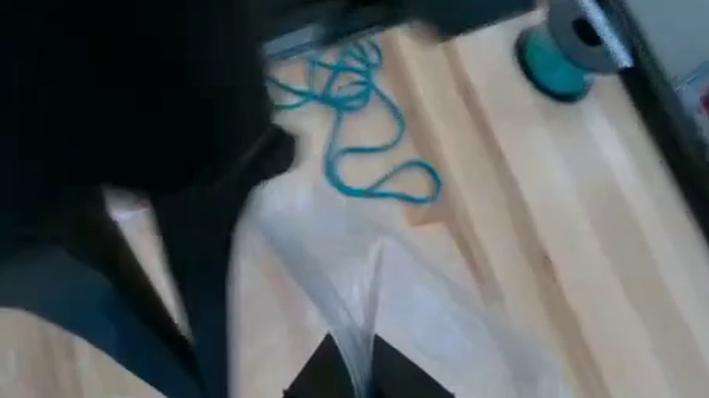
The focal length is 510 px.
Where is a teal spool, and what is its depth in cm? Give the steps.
Pixel: (556, 77)
Edges: (520, 34), (579, 99)
Span in pixels = √((579 - 520)² + (99 - 34)²) = 88 px
Actual span ≈ 6.4 cm
Depth = focal length · actual span / span in pixels = 510 · 6.4 / 88 = 37.1 cm
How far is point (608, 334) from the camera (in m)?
0.308
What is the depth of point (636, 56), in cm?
38.1
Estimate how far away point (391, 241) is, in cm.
28.6
